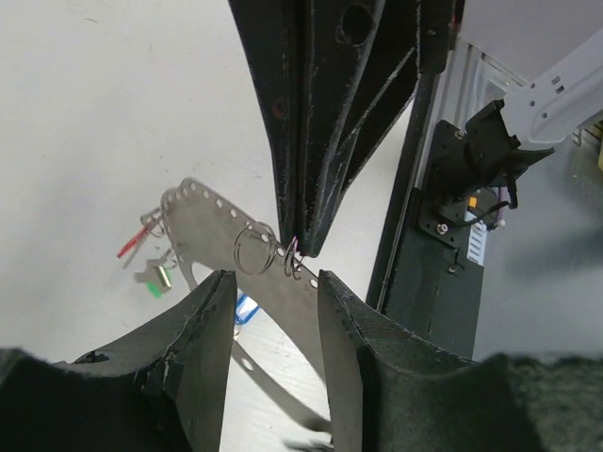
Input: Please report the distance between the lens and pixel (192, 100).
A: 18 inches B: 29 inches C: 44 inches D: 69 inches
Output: A: 18 inches
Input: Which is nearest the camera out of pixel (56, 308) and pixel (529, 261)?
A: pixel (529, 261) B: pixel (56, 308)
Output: B: pixel (56, 308)
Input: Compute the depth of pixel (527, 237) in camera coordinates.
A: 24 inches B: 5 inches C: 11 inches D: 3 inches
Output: A: 24 inches
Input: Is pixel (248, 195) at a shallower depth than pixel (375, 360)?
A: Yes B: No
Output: B: No
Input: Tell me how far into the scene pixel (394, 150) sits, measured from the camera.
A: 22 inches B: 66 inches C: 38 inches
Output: A: 22 inches
